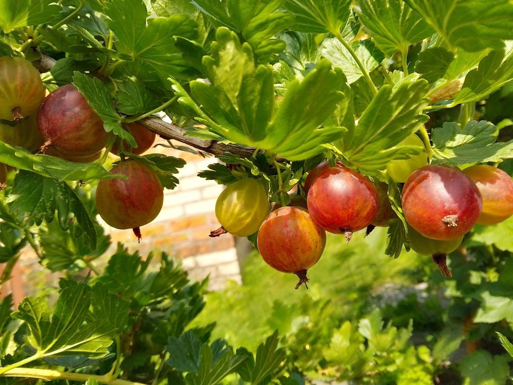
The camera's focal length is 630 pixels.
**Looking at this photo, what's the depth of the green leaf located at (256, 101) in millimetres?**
189mm

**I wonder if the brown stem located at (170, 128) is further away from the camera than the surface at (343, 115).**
yes

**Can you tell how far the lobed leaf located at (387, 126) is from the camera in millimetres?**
200mm

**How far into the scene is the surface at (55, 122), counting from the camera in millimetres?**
234mm

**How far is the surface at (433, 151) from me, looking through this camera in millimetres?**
217mm

